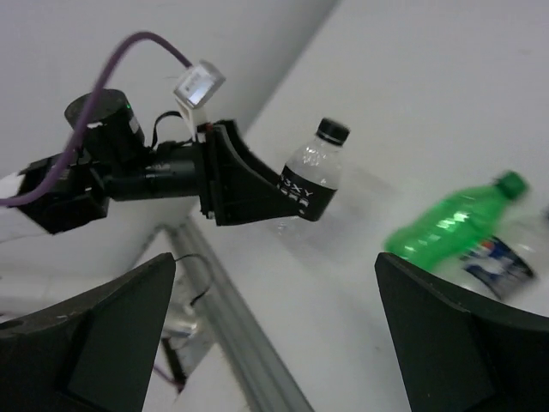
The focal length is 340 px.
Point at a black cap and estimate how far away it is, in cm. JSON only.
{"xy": [332, 132], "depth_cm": 34.9}
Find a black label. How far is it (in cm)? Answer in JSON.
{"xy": [313, 197], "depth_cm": 35.8}
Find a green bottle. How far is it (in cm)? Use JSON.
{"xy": [464, 218], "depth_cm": 36.6}
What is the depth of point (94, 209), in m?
0.35
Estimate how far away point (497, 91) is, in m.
0.44
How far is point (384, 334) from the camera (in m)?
0.41
